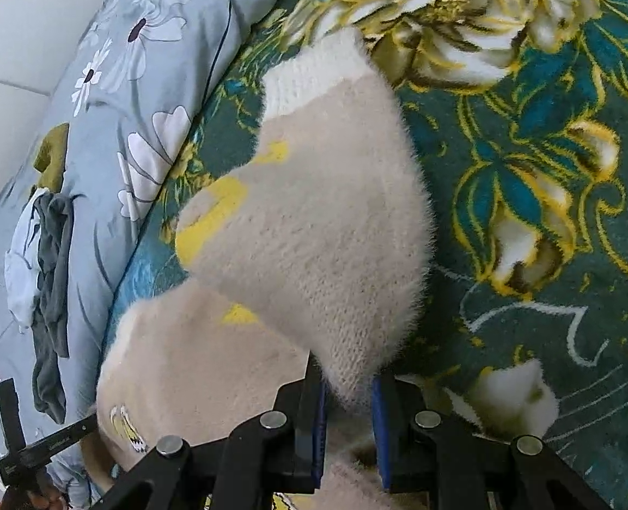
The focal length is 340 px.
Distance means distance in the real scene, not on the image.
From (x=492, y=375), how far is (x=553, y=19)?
20.7cm

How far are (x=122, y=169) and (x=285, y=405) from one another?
0.31 m

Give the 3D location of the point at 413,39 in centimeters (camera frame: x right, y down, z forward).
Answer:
(5.8, -13.6, 17.2)

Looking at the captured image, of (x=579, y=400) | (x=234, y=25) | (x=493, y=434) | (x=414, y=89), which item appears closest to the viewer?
(x=579, y=400)

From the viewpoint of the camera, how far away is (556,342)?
0.12m

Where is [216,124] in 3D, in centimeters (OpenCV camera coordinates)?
(-8.6, -11.3, 26.7)

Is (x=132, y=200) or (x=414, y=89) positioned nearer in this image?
(x=414, y=89)

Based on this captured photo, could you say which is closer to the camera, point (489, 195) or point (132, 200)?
point (489, 195)

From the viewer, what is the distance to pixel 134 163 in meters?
0.29

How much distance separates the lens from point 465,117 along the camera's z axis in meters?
0.15

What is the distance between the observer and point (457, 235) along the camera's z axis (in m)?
0.15

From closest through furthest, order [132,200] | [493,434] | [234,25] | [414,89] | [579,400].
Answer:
[579,400] → [493,434] → [414,89] → [234,25] → [132,200]

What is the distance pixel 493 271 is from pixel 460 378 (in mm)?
56

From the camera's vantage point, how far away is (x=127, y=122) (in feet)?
0.93

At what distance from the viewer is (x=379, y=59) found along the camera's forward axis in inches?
7.26

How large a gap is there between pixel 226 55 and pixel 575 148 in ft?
0.91

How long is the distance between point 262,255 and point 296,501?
7.12 inches

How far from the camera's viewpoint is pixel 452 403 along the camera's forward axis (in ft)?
0.48

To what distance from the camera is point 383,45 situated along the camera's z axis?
0.18 meters

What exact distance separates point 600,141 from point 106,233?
0.42 m

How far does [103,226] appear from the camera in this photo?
1.038 ft

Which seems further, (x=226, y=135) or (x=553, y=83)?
(x=226, y=135)

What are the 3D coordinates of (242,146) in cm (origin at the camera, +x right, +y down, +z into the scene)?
(-5.6, -8.4, 24.5)
